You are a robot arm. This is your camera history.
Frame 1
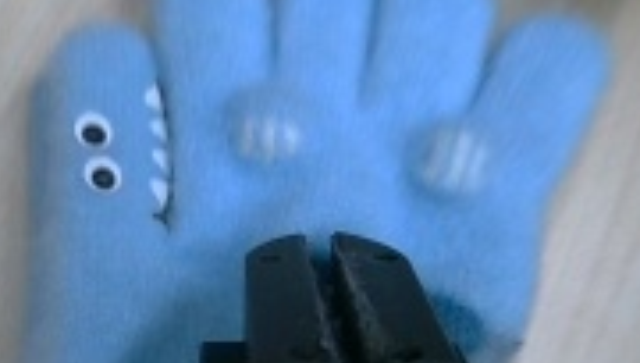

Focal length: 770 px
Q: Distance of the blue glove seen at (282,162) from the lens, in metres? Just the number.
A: 0.116
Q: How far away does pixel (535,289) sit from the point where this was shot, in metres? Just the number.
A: 0.136
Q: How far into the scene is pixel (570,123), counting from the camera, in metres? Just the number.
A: 0.125
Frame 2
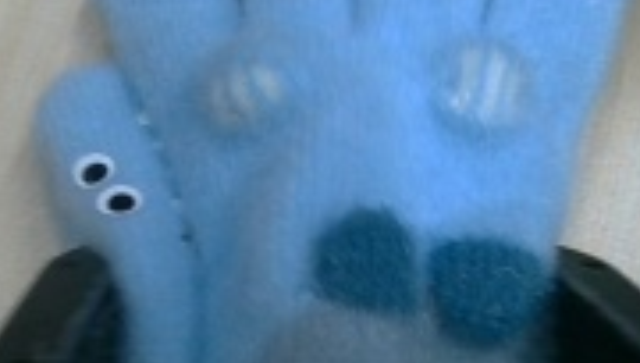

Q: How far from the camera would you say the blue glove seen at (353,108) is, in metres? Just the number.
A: 0.090
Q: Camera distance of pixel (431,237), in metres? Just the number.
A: 0.085
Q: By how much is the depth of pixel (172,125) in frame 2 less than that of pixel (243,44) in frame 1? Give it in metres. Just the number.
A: 0.030
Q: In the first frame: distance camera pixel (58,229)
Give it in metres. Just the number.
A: 0.104
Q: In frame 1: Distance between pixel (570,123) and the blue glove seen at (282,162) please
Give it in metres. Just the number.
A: 0.046
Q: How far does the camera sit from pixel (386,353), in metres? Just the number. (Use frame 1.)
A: 0.078
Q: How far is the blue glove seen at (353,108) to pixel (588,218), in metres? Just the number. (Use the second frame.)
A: 0.049
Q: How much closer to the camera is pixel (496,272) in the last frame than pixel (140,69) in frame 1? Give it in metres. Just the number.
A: 0.035
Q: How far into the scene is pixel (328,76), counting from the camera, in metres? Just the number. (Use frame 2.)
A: 0.092
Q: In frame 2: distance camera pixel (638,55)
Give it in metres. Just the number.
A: 0.132
